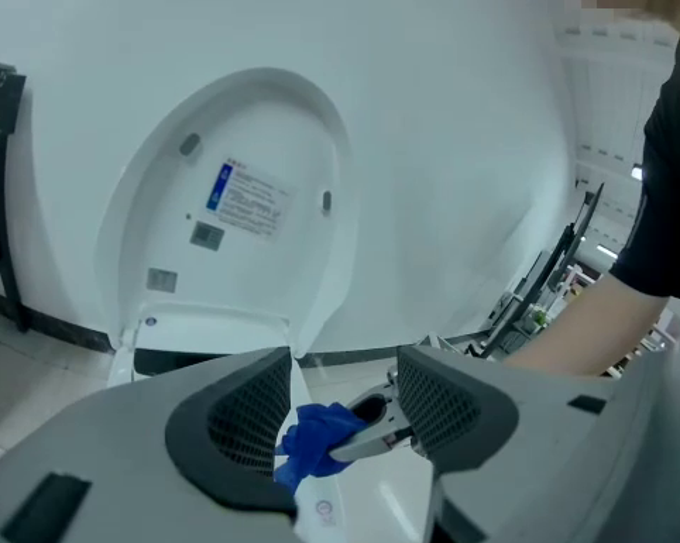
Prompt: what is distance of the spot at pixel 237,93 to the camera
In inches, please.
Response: 10.0in

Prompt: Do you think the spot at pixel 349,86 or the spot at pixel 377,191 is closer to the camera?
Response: the spot at pixel 349,86

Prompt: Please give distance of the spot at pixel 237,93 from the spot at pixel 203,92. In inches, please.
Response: 2.4in

